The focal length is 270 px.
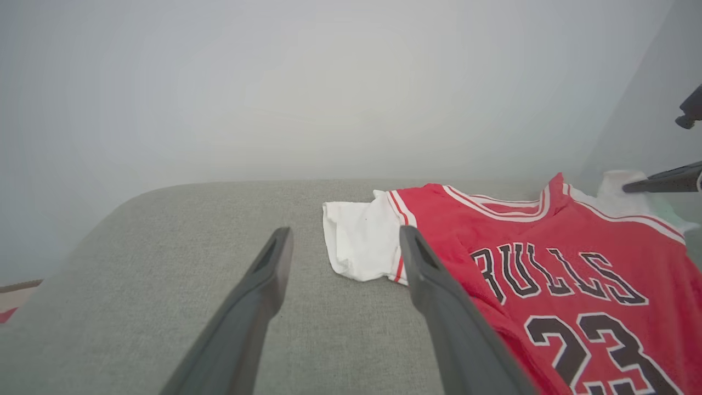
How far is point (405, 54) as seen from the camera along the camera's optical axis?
496 mm

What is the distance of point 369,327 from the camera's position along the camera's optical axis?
21.9cm

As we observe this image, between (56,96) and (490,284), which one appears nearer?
(490,284)

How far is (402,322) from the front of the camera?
8.76 inches

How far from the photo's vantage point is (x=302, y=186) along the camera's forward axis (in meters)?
0.412

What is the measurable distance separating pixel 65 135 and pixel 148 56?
0.855 feet

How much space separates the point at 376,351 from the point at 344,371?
0.093ft

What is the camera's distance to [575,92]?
57.3 cm

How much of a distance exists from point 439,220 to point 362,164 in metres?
0.340

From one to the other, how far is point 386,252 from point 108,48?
0.576m

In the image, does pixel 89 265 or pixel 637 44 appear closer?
pixel 89 265

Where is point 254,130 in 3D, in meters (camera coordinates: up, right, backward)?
(0.163, -0.198, -0.550)

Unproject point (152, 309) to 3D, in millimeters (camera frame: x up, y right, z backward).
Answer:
(-88, -176, -232)

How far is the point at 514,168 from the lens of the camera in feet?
2.205

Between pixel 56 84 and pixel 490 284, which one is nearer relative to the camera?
pixel 490 284

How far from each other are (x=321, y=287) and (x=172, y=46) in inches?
19.32

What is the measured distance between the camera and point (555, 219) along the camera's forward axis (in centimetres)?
32.4

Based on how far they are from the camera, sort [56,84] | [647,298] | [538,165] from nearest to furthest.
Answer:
[647,298] < [56,84] < [538,165]

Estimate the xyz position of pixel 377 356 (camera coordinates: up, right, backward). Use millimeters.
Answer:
(-111, 19, -202)

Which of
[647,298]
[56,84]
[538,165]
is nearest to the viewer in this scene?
[647,298]

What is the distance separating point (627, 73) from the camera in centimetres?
56.0

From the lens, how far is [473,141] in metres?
0.617

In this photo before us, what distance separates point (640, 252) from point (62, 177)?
3.274 feet
